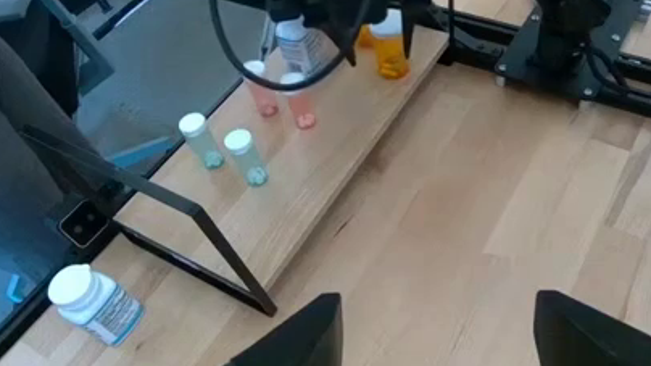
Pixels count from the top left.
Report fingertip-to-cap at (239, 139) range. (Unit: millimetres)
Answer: 436
